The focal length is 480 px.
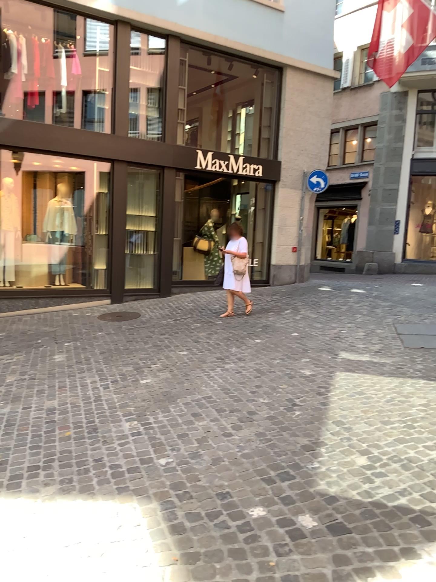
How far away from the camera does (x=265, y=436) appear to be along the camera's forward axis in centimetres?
339

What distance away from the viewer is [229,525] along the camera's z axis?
2.41 m

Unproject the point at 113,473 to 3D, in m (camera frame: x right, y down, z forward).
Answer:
(-0.65, 1.13, 2.97)

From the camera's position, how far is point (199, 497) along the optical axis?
8.75ft

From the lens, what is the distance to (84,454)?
10.6 feet

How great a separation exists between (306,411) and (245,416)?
0.49 m

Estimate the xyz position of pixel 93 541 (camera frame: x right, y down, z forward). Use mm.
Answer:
(-607, 1214, 2328)

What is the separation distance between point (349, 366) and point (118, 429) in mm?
2489

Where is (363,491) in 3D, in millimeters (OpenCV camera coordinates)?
(791, 1104, 2643)

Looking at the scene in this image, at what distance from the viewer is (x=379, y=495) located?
2.59 metres

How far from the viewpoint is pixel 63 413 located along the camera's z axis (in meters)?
3.99

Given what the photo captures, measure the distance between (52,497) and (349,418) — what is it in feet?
6.98

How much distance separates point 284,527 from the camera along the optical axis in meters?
2.37

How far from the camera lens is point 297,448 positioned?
126 inches

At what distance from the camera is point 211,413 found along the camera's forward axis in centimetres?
388
